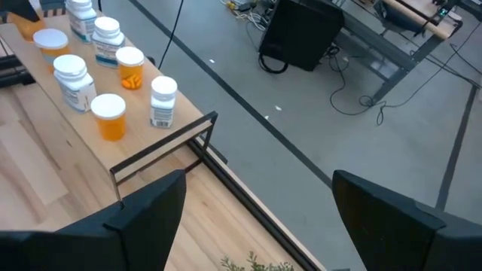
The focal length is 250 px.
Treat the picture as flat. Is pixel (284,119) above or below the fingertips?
above

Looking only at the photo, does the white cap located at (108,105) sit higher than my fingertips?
yep

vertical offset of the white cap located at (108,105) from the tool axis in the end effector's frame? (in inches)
down: 1.0 in

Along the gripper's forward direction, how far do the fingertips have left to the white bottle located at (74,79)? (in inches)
10.5 in

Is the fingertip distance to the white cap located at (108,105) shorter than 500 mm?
yep

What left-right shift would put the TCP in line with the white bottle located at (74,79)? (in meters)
left: 0.253 m

